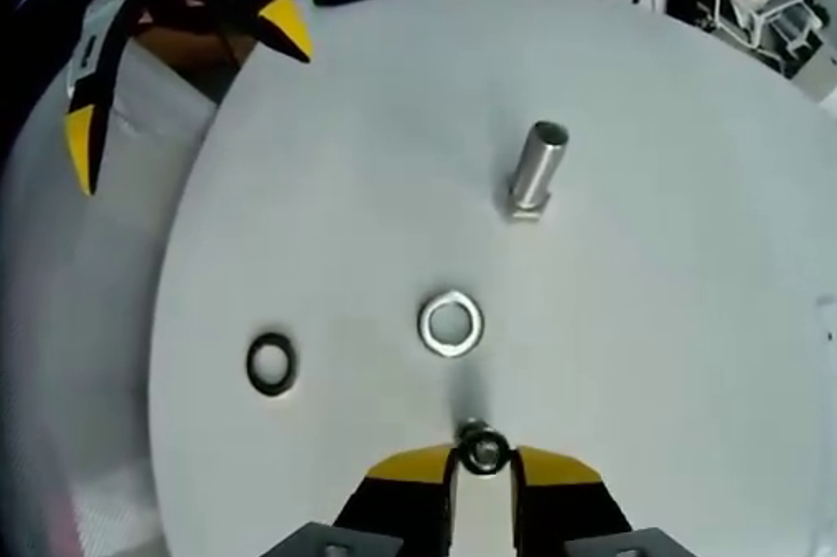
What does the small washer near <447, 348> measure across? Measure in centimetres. 3
